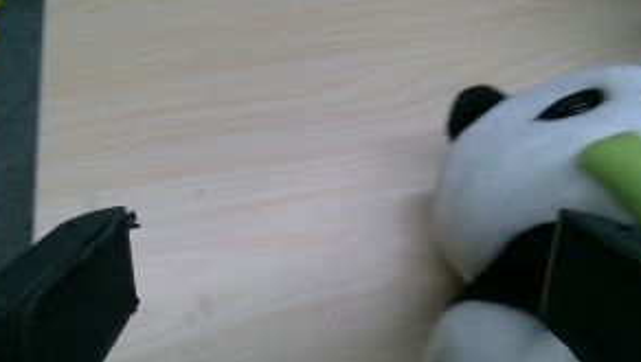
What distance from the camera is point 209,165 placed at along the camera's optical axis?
28.5 centimetres

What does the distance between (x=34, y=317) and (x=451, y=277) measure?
225 mm

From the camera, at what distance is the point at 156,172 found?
27.9 cm

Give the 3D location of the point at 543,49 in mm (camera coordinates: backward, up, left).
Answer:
(-368, 98, -165)

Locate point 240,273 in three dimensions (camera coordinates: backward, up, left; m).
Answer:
(-0.247, -0.049, 0.042)

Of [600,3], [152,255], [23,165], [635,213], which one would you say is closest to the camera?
[635,213]

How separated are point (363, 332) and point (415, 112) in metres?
0.15

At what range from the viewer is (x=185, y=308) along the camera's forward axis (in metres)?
0.23

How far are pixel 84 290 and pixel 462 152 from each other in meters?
0.18

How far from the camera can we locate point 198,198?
0.27 m

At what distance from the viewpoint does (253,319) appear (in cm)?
23.3

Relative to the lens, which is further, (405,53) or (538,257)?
(405,53)

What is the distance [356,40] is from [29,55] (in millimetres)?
1193

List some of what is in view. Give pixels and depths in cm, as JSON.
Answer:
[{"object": "panda", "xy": [600, 163], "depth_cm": 15.1}]

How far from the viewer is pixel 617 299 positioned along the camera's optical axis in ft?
0.25

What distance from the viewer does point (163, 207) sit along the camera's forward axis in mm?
266

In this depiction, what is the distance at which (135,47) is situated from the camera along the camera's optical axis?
1.118 feet
